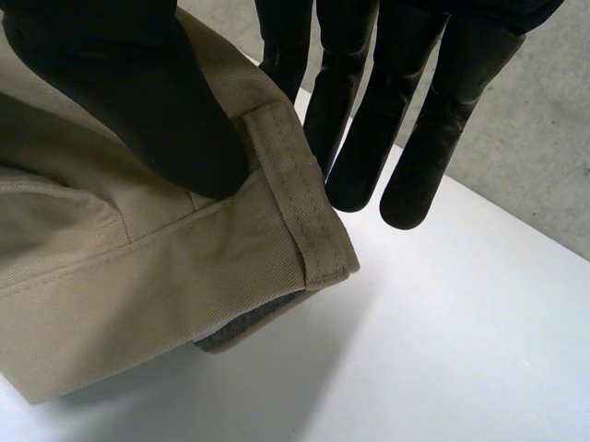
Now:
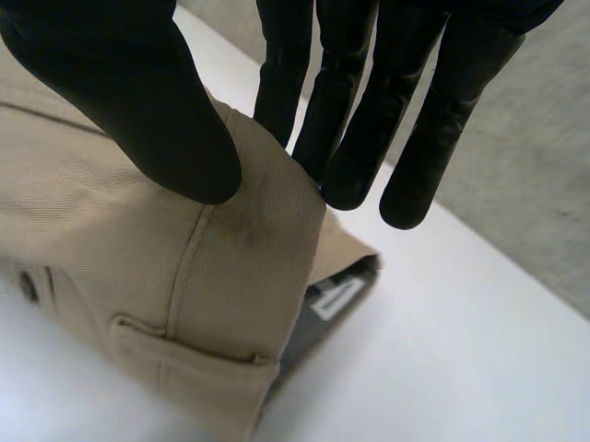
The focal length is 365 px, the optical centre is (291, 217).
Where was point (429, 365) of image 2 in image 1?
[516, 381]
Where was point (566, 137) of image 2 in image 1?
[588, 83]
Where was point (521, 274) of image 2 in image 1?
[548, 242]
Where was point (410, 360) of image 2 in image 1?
[495, 380]
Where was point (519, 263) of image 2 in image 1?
[542, 230]
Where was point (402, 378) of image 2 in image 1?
[497, 409]
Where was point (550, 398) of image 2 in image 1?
out of view
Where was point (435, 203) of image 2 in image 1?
[443, 174]
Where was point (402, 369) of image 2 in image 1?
[492, 396]
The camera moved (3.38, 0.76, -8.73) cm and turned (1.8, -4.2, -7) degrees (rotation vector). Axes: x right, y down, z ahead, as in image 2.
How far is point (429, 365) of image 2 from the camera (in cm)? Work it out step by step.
Match in image 1: (516, 381)
Lens distortion: small
With the camera's turn undone = (516, 381) rotated by (-1.8, 4.2, 7) degrees = (534, 433)
Shift in x = 534 − 429 = 105 px
Pixels from centre = 534 − 291 = 243 px
Depth = (focal length × move right − pixels from centre × move ahead) / shift = (365 × 3.38 − 243 × (-8.73)) / 105 = (1233.7 − (-2121.39)) / 105 = 3355.09 / 105 = 32.0 cm
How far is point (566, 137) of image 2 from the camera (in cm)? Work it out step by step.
Match in image 1: (588, 83)
Lens distortion: small
With the camera's turn undone = (588, 83) rotated by (-1.8, 4.2, 7) degrees = (647, 128)
Shift in x = 647 − 566 = 81 px
Pixels from centre = 647 − 291 = 356 px
Depth = (focal length × move right − pixels from centre × move ahead) / shift = (365 × 3.38 − 356 × (-8.73)) / 81 = (1233.7 − (-3107.88)) / 81 = 4341.58 / 81 = 53.6 cm
